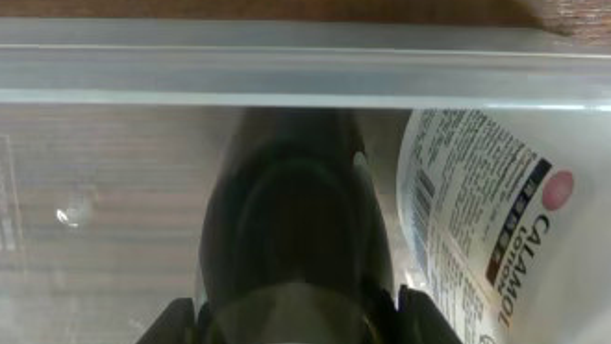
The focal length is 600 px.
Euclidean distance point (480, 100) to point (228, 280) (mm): 44
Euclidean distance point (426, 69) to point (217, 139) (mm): 111
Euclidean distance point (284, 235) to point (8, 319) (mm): 152
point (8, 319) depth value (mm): 202
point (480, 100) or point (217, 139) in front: point (480, 100)
